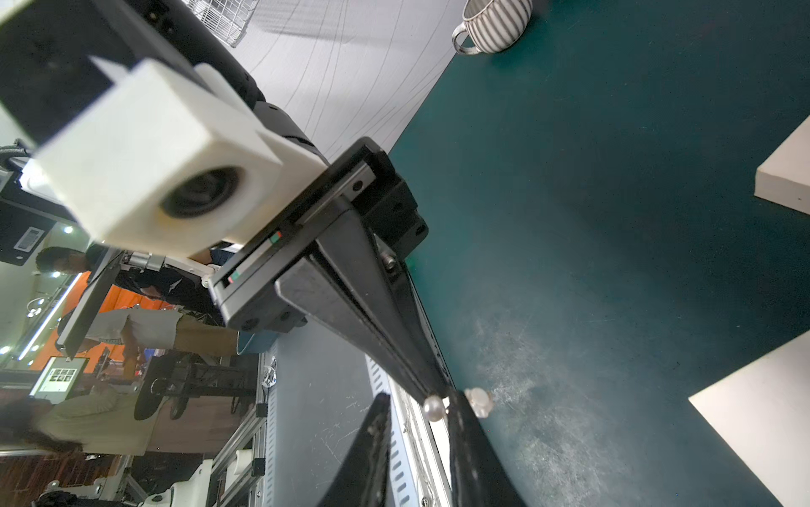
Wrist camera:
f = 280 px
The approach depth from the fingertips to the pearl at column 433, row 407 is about 5 millimeters.
